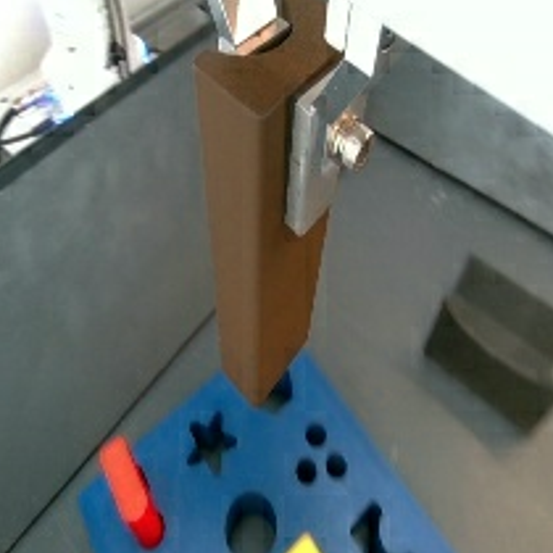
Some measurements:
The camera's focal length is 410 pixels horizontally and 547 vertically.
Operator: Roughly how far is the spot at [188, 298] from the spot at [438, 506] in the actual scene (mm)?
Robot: about 304 mm
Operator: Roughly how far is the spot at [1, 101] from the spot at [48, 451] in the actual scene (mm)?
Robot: about 548 mm
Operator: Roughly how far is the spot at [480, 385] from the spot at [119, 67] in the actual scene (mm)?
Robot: about 552 mm
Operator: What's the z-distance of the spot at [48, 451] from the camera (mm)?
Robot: about 387 mm
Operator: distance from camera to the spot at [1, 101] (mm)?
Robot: about 699 mm
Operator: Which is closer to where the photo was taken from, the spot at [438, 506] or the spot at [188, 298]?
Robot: the spot at [438, 506]
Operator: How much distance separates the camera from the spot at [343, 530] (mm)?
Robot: about 340 mm
